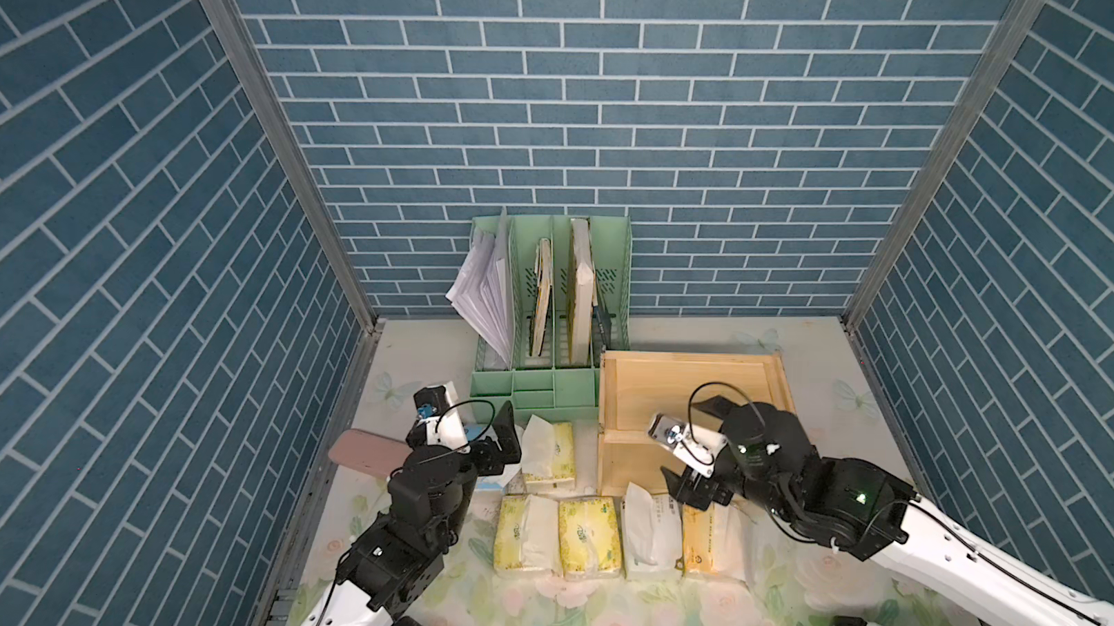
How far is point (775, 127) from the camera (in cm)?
91.6
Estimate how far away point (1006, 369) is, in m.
0.816
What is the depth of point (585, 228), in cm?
102.6
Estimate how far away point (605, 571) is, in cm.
82.5
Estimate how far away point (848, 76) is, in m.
0.852
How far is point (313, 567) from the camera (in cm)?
85.8
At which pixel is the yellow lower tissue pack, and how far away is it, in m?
(591, 539), 0.854 m
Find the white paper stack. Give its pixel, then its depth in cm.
(482, 289), 92.3 cm
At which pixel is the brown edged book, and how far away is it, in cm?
(544, 249), 107.4 cm
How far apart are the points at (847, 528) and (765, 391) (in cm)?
39.9
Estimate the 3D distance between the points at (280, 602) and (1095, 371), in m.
1.256
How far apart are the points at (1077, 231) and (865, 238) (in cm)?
42.9
